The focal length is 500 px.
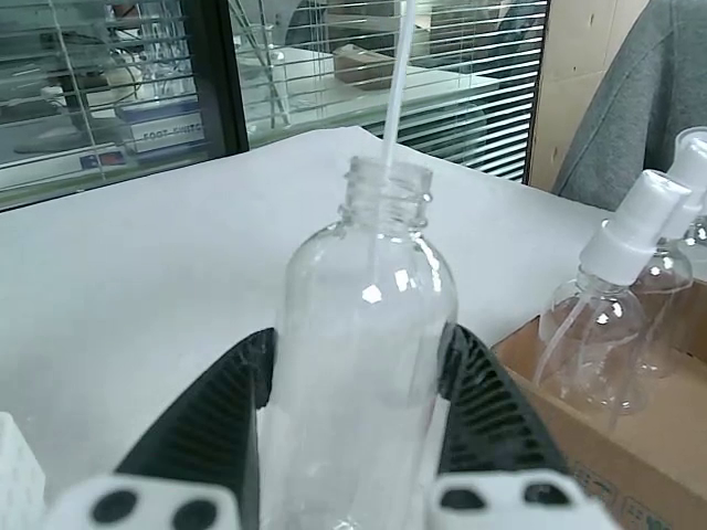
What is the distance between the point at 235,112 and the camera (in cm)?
73.3

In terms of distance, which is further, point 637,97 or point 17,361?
point 637,97

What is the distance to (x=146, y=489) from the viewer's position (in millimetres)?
73

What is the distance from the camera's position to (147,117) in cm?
71.0

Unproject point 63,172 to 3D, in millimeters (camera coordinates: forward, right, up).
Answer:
(689, -414, 128)

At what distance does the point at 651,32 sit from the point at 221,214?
0.47 meters

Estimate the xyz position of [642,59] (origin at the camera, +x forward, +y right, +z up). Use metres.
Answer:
(0.508, 0.283, 0.210)

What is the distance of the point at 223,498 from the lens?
7.3 centimetres

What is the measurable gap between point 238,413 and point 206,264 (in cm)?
34.9

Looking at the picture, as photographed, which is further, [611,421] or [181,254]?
[181,254]

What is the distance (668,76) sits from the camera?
1.639 feet

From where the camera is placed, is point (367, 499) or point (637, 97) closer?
point (367, 499)

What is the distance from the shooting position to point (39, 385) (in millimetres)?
308

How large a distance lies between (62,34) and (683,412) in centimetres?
77.6

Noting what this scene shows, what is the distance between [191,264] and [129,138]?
1.259ft

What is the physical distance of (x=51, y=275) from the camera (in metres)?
0.42

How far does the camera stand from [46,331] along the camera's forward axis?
354mm
